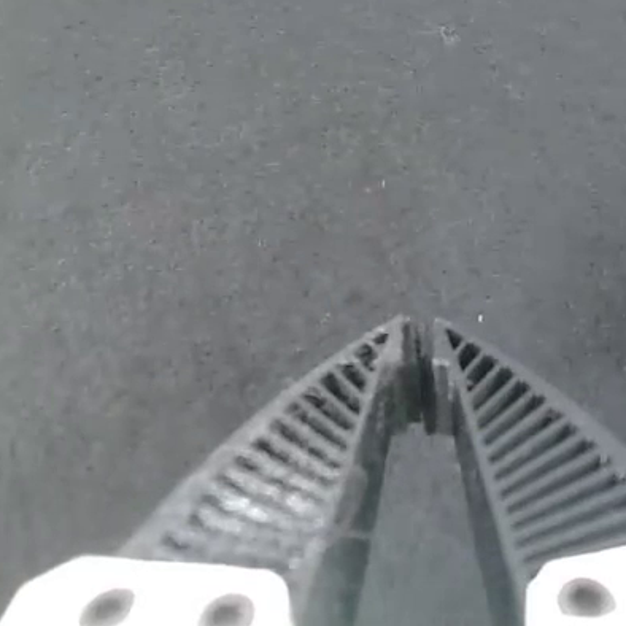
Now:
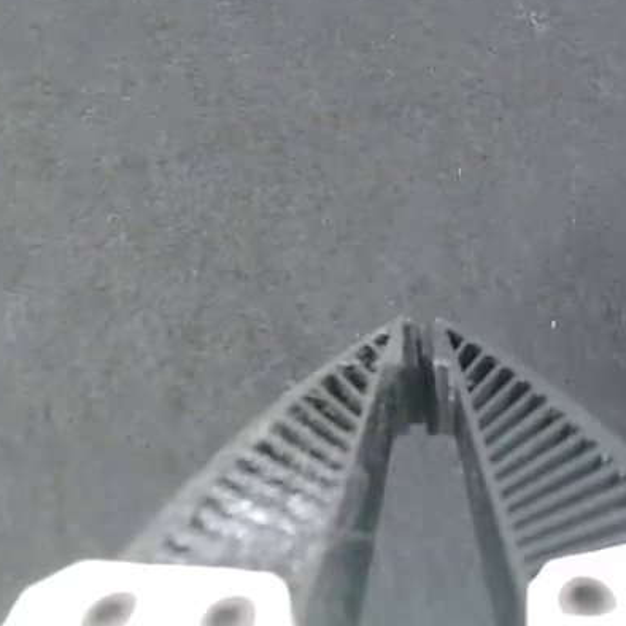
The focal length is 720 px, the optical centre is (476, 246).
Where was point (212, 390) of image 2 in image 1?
[165, 416]
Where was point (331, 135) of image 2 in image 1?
[262, 163]
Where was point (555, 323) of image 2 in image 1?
[482, 318]
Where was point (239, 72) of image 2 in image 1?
[172, 112]
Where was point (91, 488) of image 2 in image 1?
[59, 521]
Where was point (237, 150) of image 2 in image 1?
[175, 186]
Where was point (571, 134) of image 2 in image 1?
[485, 138]
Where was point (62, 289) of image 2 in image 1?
[20, 336]
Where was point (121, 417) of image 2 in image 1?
[83, 450]
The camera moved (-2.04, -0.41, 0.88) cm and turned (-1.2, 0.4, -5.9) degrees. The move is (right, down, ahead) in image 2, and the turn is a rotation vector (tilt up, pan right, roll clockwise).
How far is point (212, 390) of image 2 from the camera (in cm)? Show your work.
Same point in image 1: (165, 416)
Lens distortion: small
With the camera's turn undone = (165, 416) rotated by (1.2, -0.4, 5.9) degrees = (145, 368)
Disparity in x = 145 - 212 = -67 px
Pixels from centre = 145 - 476 = -331 px
Depth = (focal length * move right - pixels from centre * move ahead) / disparity = (720 * (-2.04) - (-331) * 0.88) / (-67) = (-1468.8 - (-291.28)) / (-67) = -1177.52 / (-67) = 17.6 cm
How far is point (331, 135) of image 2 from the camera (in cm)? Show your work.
Same point in image 1: (262, 163)
Lens distortion: small
With the camera's turn undone = (262, 163) rotated by (1.2, -0.4, 5.9) degrees = (266, 126)
Disparity in x = 266 - 331 = -65 px
Pixels from centre = 266 - 476 = -210 px
Depth = (focal length * move right - pixels from centre * move ahead) / disparity = (720 * (-2.04) - (-210) * 0.88) / (-65) = (-1468.8 - (-184.8)) / (-65) = -1284 / (-65) = 19.8 cm
